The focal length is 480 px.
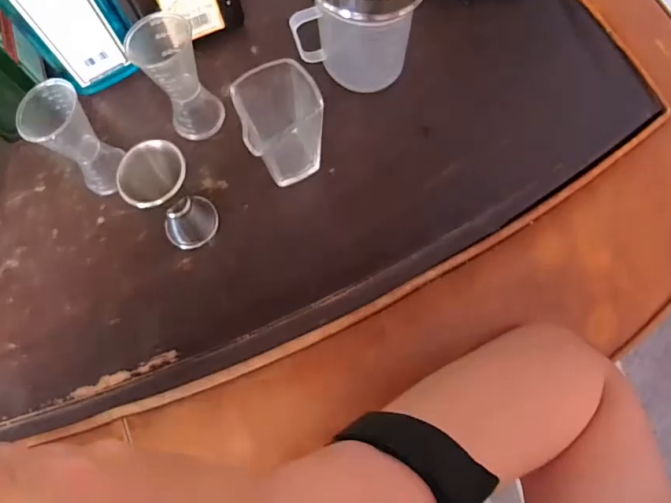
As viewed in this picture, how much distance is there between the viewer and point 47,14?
0.267 metres

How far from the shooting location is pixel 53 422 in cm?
29.5

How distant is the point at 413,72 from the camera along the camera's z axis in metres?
0.379

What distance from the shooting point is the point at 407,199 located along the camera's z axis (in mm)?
360

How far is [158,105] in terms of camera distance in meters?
0.375

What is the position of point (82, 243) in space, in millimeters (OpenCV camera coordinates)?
(-194, -4, 338)

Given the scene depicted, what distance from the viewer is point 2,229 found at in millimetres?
341

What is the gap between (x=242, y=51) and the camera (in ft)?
1.272

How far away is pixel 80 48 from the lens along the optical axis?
31.7cm

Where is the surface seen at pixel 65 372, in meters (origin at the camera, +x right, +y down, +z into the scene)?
(-0.190, 0.094, 0.306)

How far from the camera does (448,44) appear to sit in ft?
1.274
